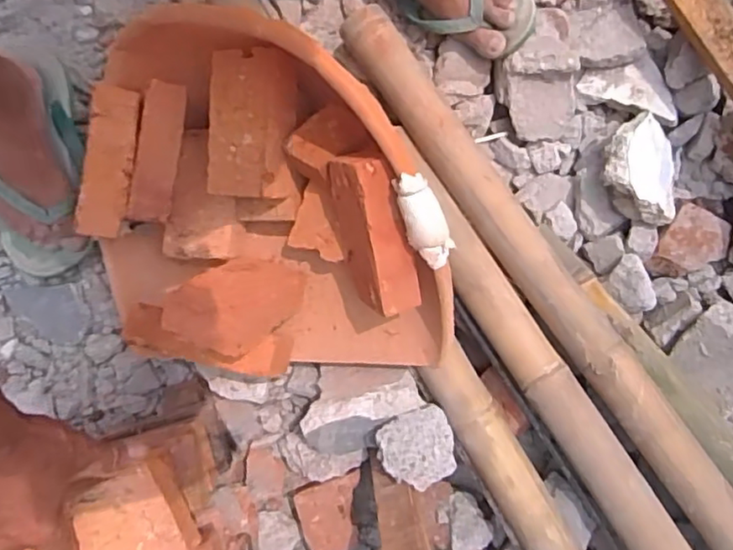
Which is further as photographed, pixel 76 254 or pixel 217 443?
pixel 76 254

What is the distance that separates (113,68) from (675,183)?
0.692 metres

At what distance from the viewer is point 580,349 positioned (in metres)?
0.673

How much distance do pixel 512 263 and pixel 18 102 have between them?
575mm

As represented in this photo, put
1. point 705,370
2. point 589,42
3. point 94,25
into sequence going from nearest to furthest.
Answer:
point 705,370 → point 589,42 → point 94,25

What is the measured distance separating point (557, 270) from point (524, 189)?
0.472 ft

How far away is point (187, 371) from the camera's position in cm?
78.2

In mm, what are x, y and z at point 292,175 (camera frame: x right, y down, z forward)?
(-78, -112, 702)

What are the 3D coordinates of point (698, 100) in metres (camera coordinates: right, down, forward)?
(0.433, -0.228, 0.738)

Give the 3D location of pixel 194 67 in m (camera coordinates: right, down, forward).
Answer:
(-0.185, -0.230, 0.712)

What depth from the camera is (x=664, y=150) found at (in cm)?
72.7

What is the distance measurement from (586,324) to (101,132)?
22.24 inches

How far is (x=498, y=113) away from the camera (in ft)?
2.644

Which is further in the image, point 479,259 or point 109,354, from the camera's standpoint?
point 109,354

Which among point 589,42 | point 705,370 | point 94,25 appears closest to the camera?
point 705,370

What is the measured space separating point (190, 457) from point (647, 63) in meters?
0.715

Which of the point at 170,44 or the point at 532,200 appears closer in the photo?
the point at 170,44

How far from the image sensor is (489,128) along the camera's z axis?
805mm

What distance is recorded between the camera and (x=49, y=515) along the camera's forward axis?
427 millimetres

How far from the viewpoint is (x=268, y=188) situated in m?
0.667

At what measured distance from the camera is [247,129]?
26.49 inches

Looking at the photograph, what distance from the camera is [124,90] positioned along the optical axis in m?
0.704

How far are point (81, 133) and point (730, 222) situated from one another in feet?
2.674
